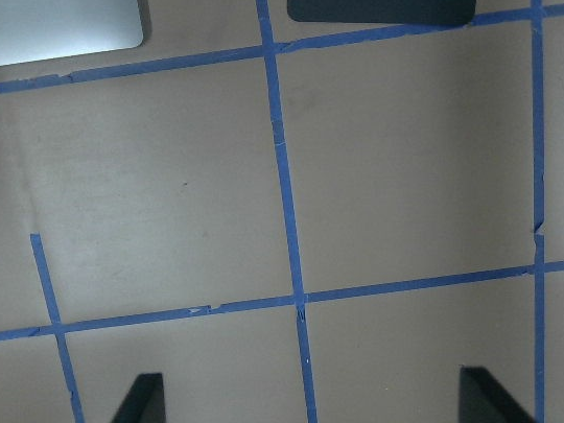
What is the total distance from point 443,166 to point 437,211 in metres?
0.044

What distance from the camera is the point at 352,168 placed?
45.5 centimetres

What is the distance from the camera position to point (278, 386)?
50.9 centimetres

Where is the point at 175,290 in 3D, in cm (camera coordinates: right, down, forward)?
(-10.6, 7.9, 48.2)

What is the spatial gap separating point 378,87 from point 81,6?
0.885 ft

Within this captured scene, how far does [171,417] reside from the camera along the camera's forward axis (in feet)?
1.692

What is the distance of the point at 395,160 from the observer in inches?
17.87

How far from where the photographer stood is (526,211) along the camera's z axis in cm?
46.8

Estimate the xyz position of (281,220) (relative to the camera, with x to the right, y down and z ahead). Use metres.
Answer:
(-0.001, 0.009, 0.466)

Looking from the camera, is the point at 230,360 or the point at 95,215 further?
the point at 230,360

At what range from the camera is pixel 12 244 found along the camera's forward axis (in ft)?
1.533

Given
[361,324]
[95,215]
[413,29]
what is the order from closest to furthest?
[413,29] < [95,215] < [361,324]

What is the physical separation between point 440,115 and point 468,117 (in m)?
0.026

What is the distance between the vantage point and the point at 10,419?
513 mm

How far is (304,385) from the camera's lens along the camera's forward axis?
1.669 ft

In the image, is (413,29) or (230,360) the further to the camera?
(230,360)

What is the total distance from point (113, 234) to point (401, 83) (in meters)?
0.307

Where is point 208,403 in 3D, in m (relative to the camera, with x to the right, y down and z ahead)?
(-0.078, 0.203, 0.512)

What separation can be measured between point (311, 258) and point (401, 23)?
0.760 feet

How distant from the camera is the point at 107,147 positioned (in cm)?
44.7

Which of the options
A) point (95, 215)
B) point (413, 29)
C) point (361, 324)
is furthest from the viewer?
point (361, 324)

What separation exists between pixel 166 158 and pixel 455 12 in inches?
11.47

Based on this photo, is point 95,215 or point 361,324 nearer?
point 95,215
